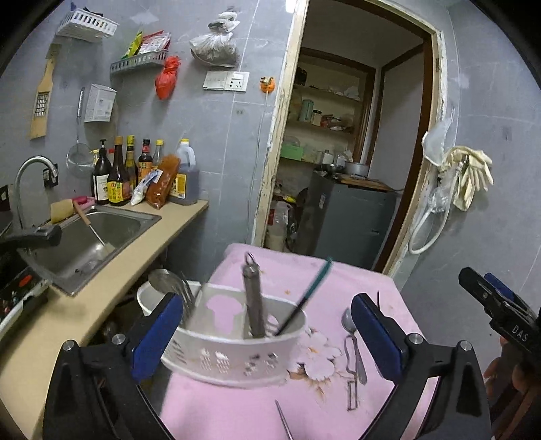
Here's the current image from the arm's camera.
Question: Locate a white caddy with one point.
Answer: [233, 341]

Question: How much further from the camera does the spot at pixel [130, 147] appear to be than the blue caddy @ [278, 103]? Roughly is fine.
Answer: I can't spot any blue caddy.

